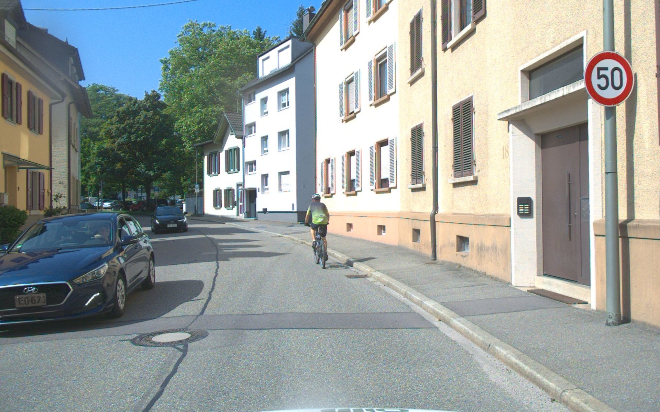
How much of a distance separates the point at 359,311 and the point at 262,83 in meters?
36.8

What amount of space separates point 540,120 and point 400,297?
139 inches

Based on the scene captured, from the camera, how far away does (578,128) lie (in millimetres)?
8133

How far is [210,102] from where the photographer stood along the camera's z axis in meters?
61.2

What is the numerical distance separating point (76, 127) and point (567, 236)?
2846cm

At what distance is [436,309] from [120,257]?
4.70 meters

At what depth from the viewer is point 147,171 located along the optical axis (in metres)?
64.4

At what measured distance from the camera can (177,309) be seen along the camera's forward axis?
8180mm

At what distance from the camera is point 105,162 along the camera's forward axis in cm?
7088

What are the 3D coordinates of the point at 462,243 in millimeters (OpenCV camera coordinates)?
(2731, 845, 11885)

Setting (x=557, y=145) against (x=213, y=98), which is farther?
(x=213, y=98)

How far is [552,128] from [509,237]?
74.3 inches

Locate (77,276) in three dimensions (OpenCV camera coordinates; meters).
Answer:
(-3.52, 0.97, 7.58)

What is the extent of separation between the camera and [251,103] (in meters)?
44.5

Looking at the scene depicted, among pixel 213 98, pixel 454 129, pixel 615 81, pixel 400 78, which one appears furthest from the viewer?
pixel 213 98

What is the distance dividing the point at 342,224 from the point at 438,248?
9916 millimetres

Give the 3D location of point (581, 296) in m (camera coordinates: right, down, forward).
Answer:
(3.44, 1.25, 7.75)

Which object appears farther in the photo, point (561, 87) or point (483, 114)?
point (483, 114)

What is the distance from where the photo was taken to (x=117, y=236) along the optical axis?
9.82 m

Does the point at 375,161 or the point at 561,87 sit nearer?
the point at 561,87

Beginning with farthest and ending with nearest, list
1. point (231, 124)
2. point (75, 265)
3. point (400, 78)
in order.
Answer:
1. point (231, 124)
2. point (400, 78)
3. point (75, 265)

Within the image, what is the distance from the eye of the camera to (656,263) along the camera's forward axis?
5.91 m

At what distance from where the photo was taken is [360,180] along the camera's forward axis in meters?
20.7
